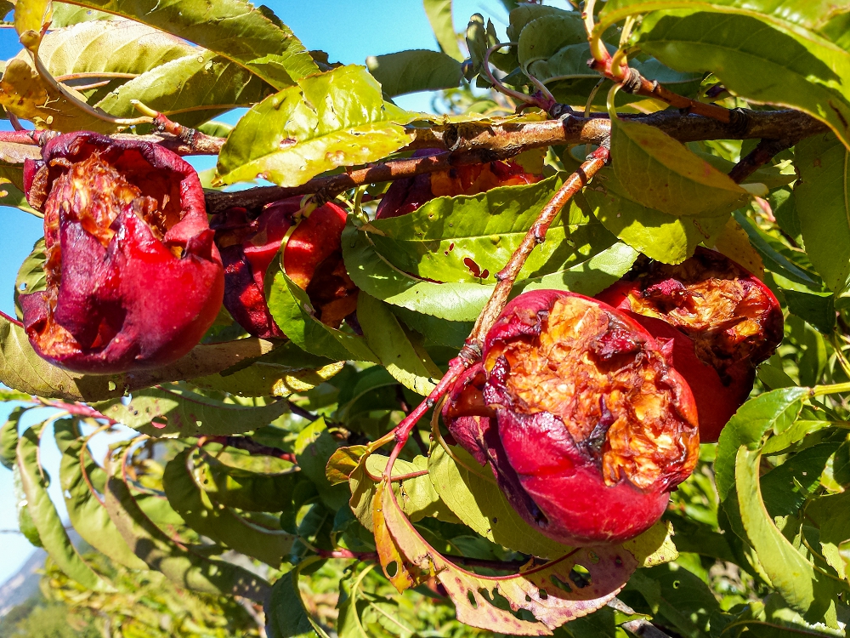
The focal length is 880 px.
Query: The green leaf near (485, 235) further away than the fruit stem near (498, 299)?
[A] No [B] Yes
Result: B
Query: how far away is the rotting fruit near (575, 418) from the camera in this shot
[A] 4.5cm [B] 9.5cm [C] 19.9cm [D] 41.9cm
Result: C
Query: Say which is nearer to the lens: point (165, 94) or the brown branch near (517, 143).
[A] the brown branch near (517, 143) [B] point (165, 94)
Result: A
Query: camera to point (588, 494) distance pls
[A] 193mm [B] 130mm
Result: A
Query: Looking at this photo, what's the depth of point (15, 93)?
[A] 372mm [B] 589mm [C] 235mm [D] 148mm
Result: C
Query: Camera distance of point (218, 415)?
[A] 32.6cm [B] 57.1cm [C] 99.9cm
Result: A
